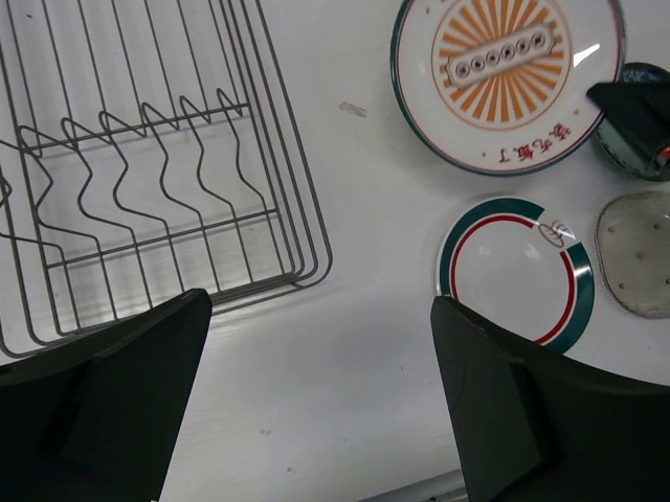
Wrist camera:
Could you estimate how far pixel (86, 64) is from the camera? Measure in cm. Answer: 40.2 cm
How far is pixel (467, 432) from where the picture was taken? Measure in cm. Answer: 10.8 cm
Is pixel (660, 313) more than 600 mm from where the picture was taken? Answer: No
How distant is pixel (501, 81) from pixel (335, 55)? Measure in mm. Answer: 183 mm
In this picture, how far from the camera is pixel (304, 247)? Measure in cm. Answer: 40.9 cm
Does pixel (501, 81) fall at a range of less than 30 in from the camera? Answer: Yes
